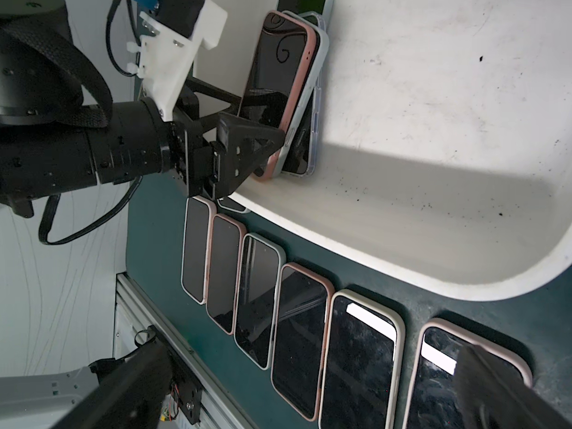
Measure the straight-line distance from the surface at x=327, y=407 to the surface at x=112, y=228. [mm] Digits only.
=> 629
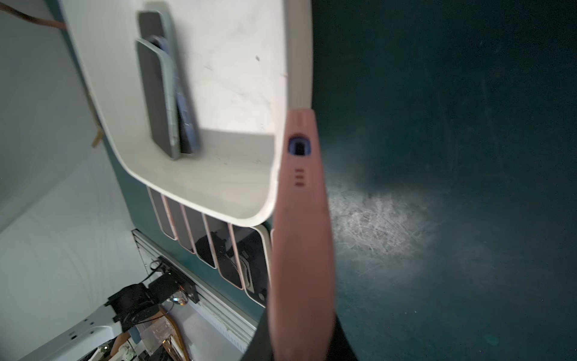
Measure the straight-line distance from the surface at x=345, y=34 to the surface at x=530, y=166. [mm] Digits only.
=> 155
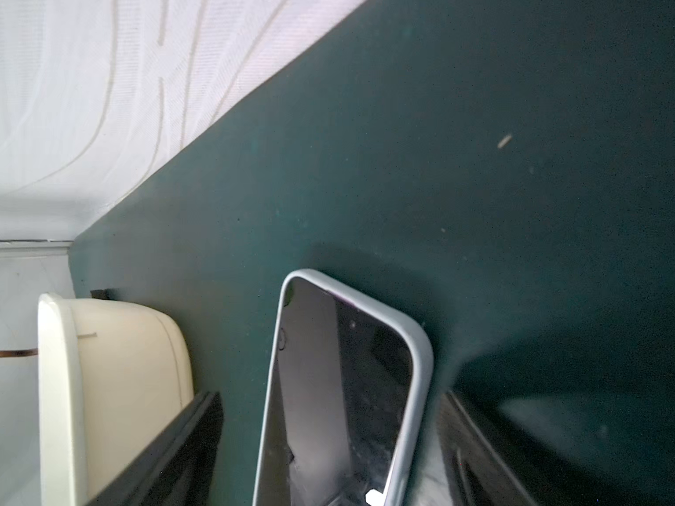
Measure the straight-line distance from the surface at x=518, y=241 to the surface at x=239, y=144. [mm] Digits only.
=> 162
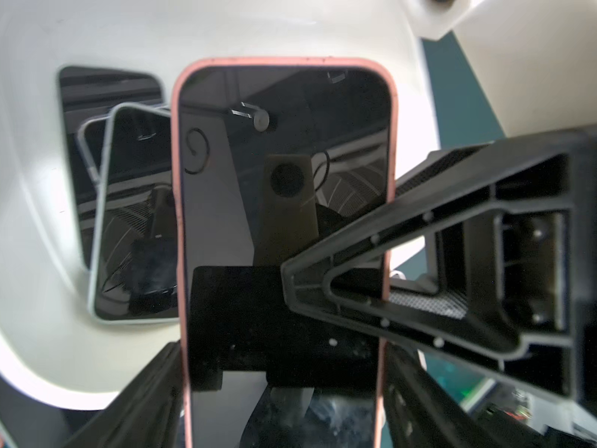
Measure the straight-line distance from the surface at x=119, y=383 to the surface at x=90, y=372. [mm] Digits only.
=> 17
